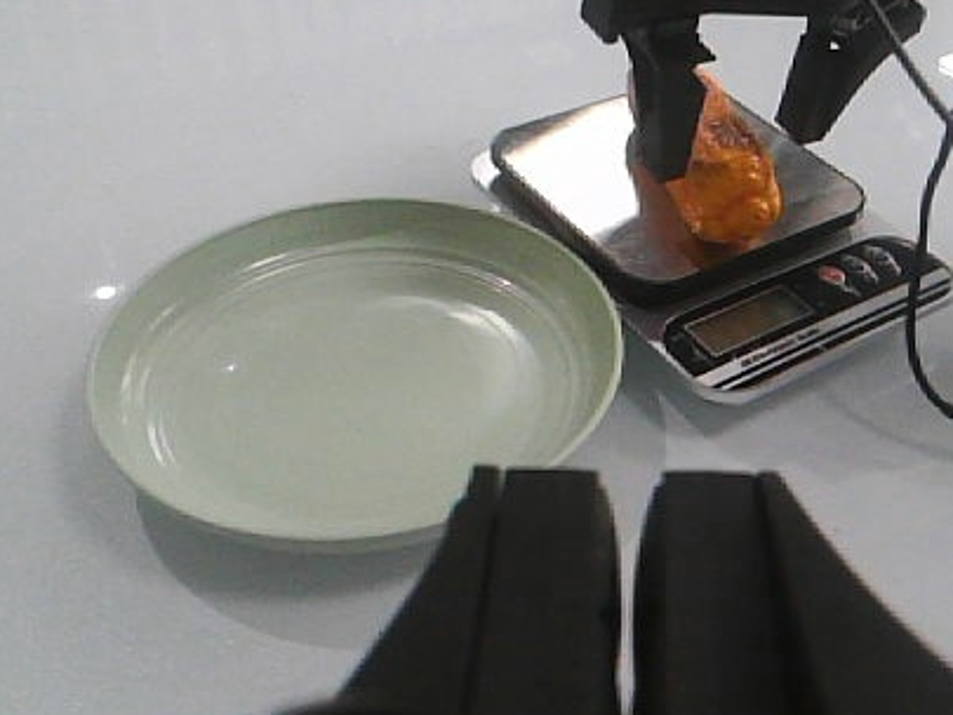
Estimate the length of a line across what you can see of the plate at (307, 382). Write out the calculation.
True size ≈ 19.2 cm
Edges: (90, 375), (617, 375)
Size in the image = 617 − 90 = 527 px
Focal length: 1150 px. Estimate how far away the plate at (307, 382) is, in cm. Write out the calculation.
Distance from the camera = focal length × true size / size in the image = 1150 × 19.2 / 527 = 41.9 cm
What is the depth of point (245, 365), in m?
0.458
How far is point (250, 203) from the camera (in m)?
0.568
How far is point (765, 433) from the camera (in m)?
0.456
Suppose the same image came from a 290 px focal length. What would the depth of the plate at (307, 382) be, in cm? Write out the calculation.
Distance from the camera = focal length × true size / size in the image = 290 × 19.2 / 527 = 10.6 cm
